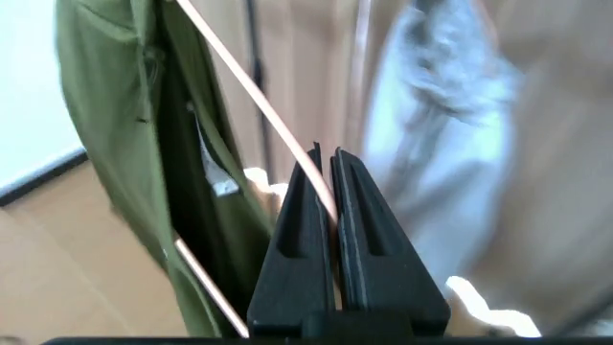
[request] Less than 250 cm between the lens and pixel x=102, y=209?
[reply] yes
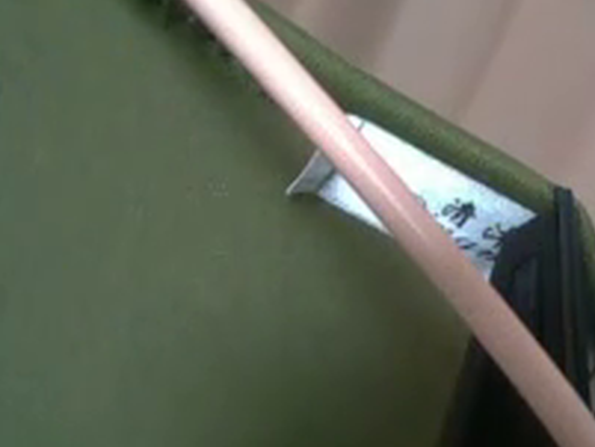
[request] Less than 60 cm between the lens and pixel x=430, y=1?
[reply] no
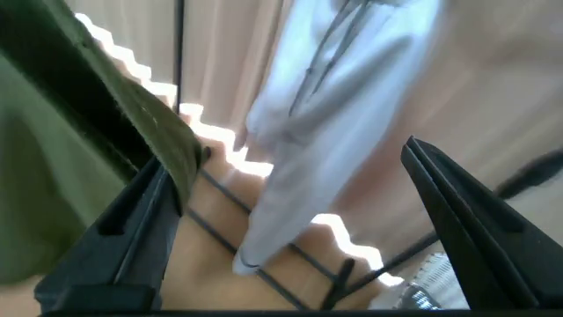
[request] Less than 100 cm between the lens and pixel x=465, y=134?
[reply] yes
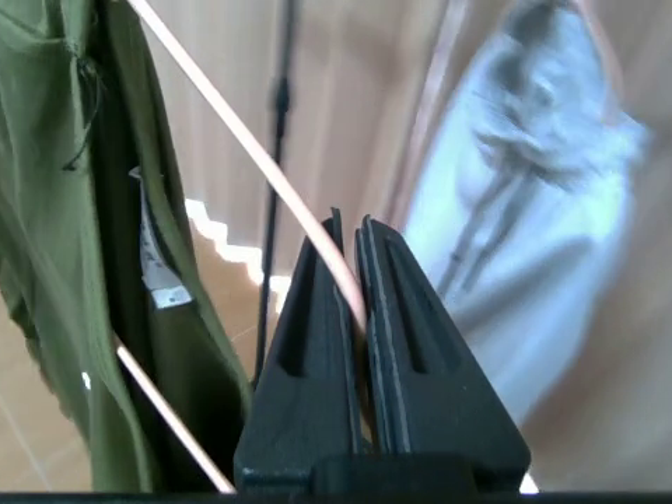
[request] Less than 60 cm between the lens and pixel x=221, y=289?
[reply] no
